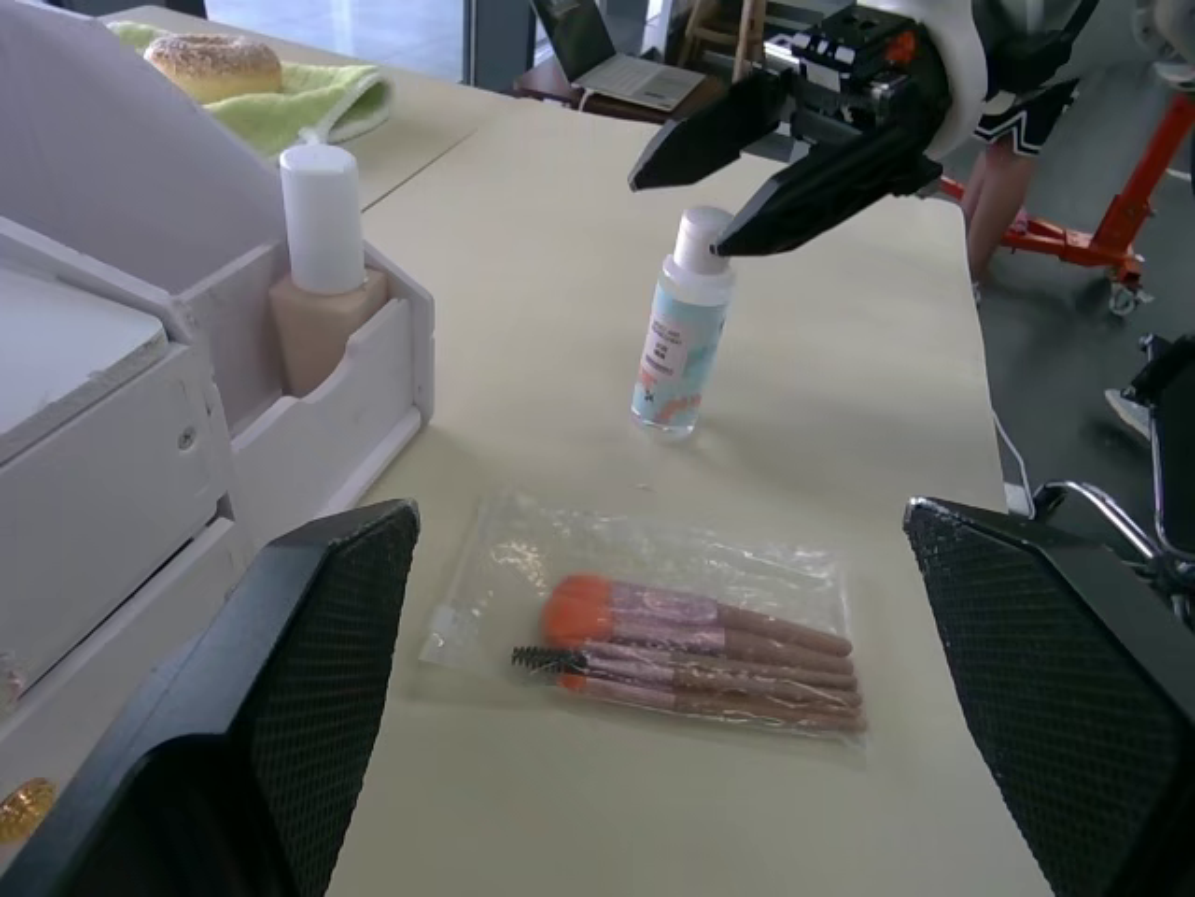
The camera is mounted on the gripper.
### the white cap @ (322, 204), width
~2.3 cm

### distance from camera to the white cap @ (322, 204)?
~24.0 cm

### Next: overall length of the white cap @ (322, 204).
~4.8 cm

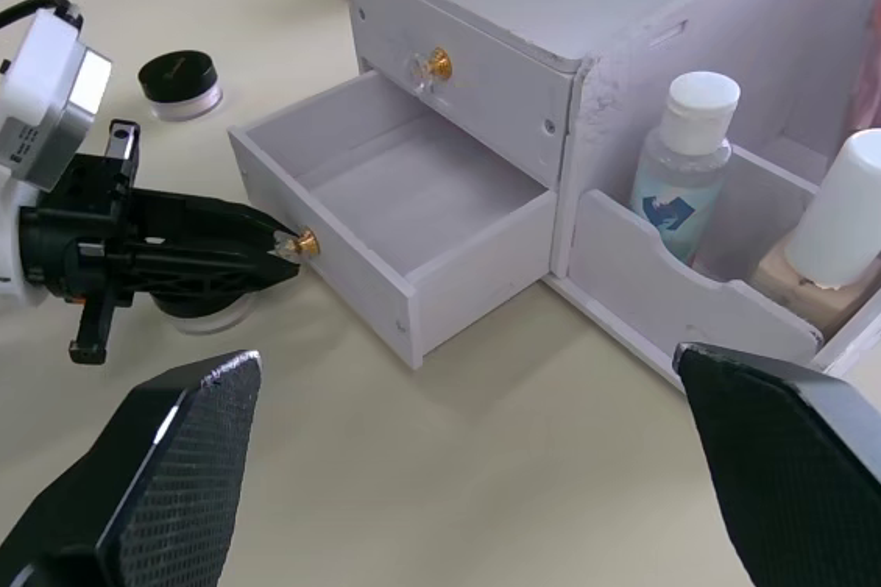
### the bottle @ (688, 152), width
~3.1 cm

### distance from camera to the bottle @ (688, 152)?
~21.6 cm

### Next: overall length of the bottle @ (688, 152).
~6.0 cm

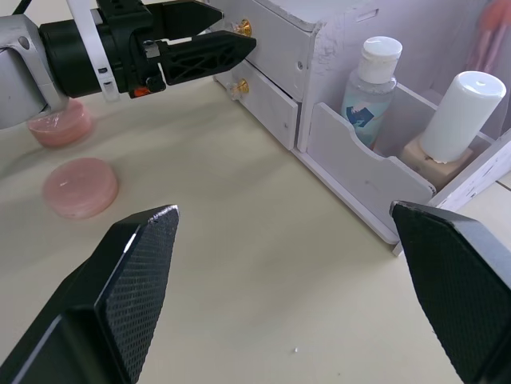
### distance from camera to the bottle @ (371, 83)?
~19.4 cm

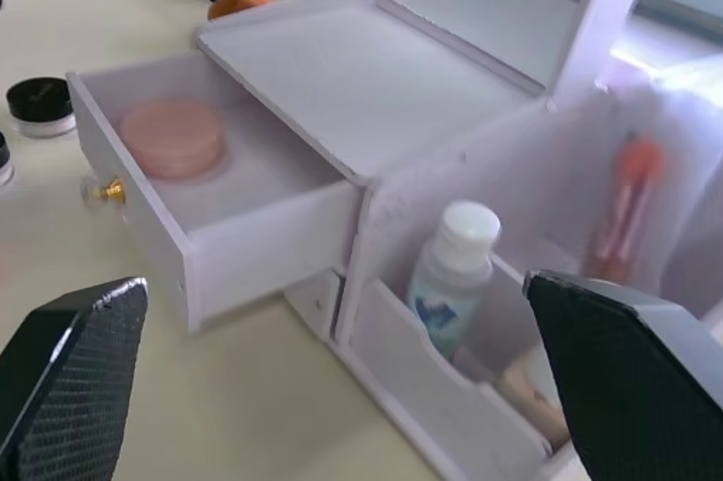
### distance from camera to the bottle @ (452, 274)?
~22.4 cm

